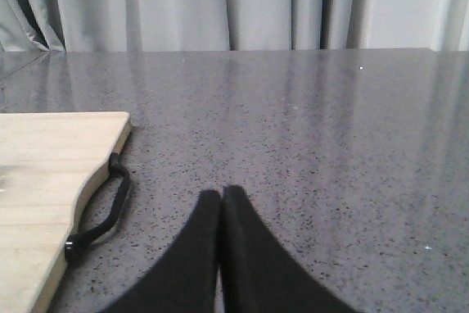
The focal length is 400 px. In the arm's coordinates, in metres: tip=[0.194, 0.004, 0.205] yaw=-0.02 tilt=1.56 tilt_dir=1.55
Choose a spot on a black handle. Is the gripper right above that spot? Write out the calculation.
Black handle: pixel (79, 241)
Going straight down, the gripper lands: below the picture
Offset right in the picture ≈ -0.086 m
Offset up in the picture ≈ 0.096 m
Picture right, in the arm's axes = (cos(yaw), sin(yaw)) = (cos(-0.02), sin(-0.02)) = (1.000, -0.020)
Picture up, in the arm's axes = (-sin(yaw), cos(yaw)) = (0.020, 1.000)
Move = offset right * picture right + offset up * picture up = -0.086 * (1.000, -0.020) + 0.096 * (0.020, 1.000) = (-0.084, 0.098) m
New position = tip + move = (0.194, 0.004) + (-0.084, 0.098) = (0.110, 0.102) m
Distance to move = sqrt((-0.084)^2 + 0.098^2) = 0.129 m
Lined up (within 0.02 m)? 0.129 >= 0.02, so no
